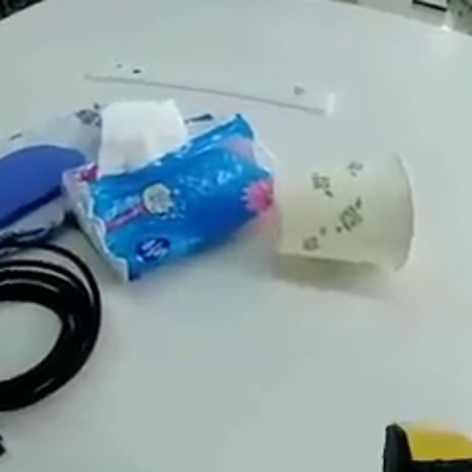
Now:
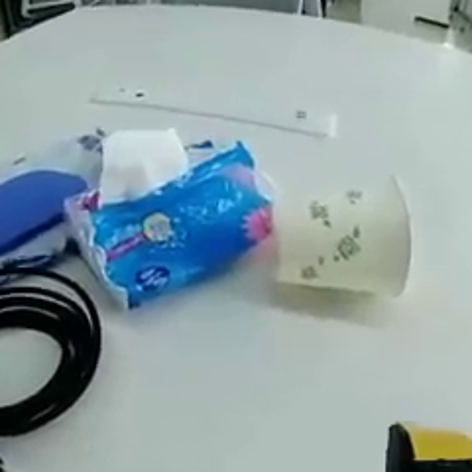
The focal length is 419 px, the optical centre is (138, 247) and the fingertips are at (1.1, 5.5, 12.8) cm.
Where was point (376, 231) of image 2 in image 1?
[378, 202]
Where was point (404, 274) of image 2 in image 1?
[406, 245]
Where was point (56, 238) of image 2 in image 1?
[54, 212]
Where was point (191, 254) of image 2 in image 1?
[191, 225]
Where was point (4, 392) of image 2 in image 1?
[3, 366]
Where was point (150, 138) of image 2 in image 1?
[149, 110]
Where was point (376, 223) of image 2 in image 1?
[378, 194]
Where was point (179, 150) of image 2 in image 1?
[179, 122]
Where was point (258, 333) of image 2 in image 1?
[259, 305]
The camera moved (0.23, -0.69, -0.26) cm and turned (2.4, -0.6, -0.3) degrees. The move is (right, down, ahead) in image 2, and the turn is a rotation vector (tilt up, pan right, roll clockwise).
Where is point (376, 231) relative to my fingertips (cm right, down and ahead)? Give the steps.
Same point in image 1: (378, 202)
Lens distortion: too large to triangulate
Depth: about 21.2 cm
Right of the camera: about 13.6 cm
Down from the camera: about -0.9 cm
From the fingertips = (right, down, depth) - fingertips = (13.6, -0.9, 21.2) - (1.1, 5.5, 12.8) = (12.5, -6.4, 8.4) cm
Would the fingertips close on that exact spot? no
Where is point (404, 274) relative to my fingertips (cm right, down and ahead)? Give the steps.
Same point in image 1: (406, 245)
Lens distortion: too large to triangulate
Depth: about 20.9 cm
Right of the camera: about 15.5 cm
Down from the camera: about 1.6 cm
From the fingertips = (right, down, depth) - fingertips = (15.5, 1.6, 20.9) - (1.1, 5.5, 12.8) = (14.4, -3.9, 8.1) cm
Would the fingertips close on that exact spot? no
